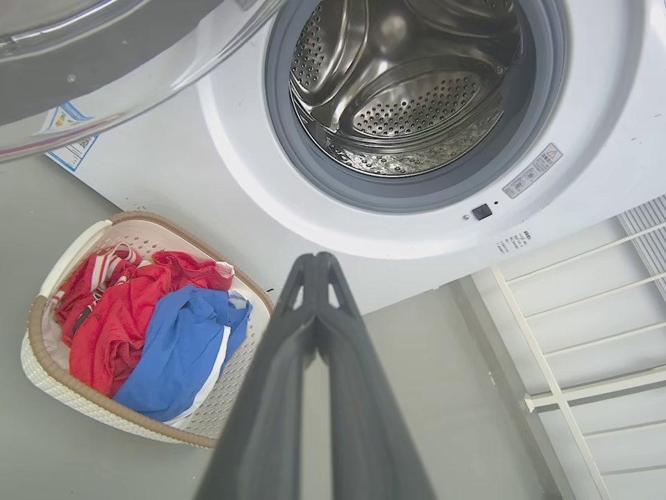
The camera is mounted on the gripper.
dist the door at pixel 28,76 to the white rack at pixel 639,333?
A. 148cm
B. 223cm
B. 223cm
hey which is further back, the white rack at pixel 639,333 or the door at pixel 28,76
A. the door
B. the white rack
B. the white rack
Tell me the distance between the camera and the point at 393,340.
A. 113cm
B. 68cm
A. 113cm
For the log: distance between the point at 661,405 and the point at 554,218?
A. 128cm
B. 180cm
B. 180cm
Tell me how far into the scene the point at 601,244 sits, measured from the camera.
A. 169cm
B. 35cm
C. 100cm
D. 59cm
A. 169cm
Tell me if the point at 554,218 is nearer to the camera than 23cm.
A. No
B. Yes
A. No
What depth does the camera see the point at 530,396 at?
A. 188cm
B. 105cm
A. 188cm
